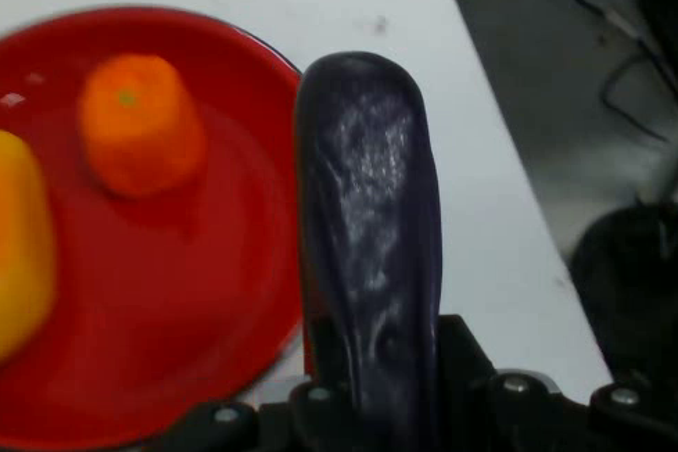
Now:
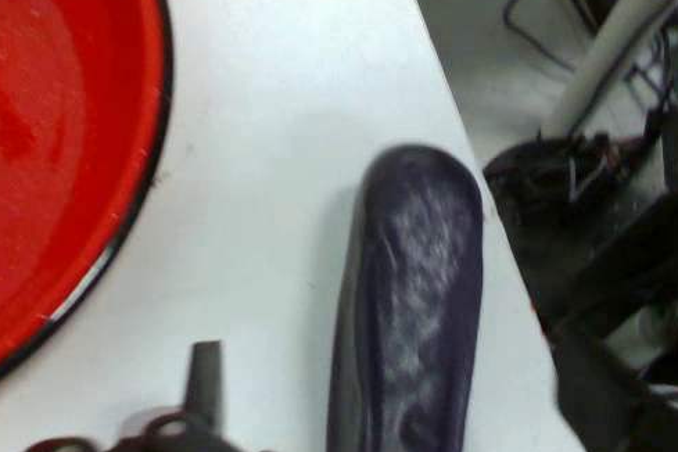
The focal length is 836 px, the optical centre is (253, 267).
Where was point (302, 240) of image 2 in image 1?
hidden
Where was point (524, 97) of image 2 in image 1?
[622, 168]
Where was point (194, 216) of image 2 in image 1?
hidden
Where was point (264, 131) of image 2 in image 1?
hidden
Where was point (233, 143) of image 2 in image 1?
hidden
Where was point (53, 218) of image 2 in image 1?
[272, 294]
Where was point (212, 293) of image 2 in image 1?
hidden
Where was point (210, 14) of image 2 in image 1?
hidden
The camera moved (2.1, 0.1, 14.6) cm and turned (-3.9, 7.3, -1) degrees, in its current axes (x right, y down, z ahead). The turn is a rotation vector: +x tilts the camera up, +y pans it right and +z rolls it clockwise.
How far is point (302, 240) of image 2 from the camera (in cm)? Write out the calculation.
Same point in image 1: hidden, so can't triangulate
Estimated depth: about 28.3 cm
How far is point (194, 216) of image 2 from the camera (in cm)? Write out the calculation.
Same point in image 1: hidden, so can't triangulate
Estimated depth: about 28.4 cm
